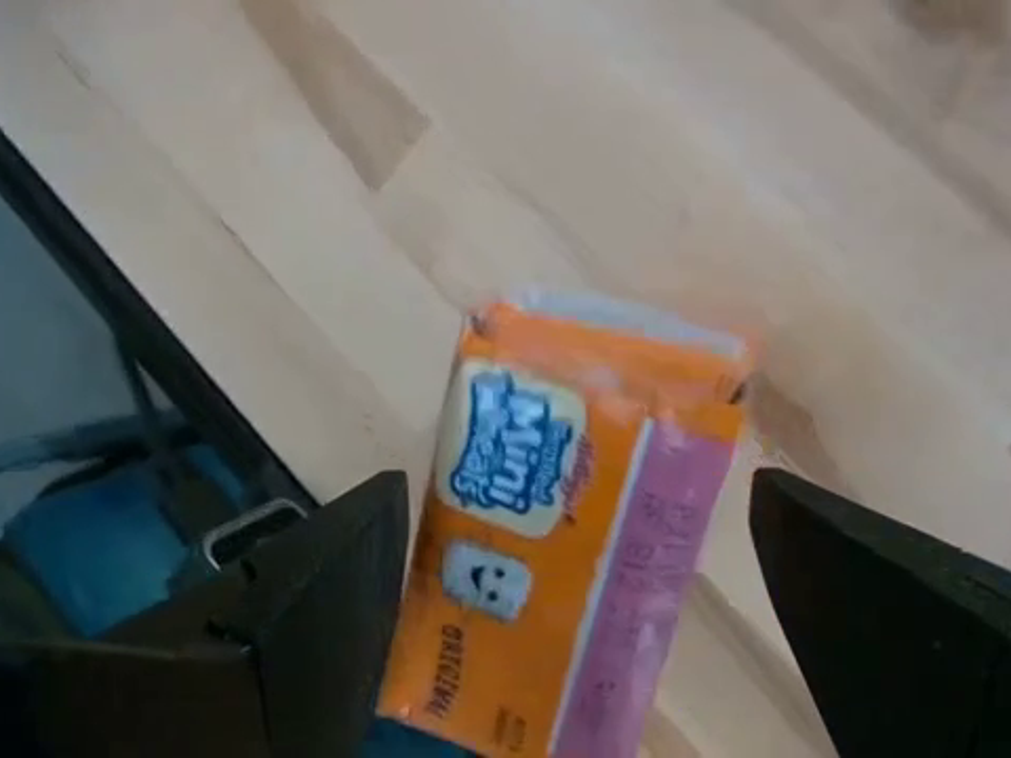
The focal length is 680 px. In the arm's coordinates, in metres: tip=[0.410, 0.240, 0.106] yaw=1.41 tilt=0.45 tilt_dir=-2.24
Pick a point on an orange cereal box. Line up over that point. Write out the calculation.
Orange cereal box: at (565, 554)
Where the gripper would land: (589, 497)
Gap right in the image ≈ 0.001 m
Gap up in the image ≈ -0.005 m
Image right, in the arm's axes = (cos(yaw), sin(yaw)) = (cos(1.41), sin(1.41)) = (0.160, 0.987)
Image up, in the arm's axes = (-sin(yaw), cos(yaw)) = (-0.987, 0.160)
Move = gap right · image right + gap up · image up = 0.001 · (0.160, 0.987) + (-0.005) · (-0.987, 0.160) = (0.005, 0.000) m
New position = tip + move = (0.410, 0.240) + (0.005, 0.000) = (0.415, 0.240) m
Distance to move = √(0.005² + 0.000²) = 0.005 m
Lined up before the move (within 0.02 m)? 0.005 < 0.02, so yes
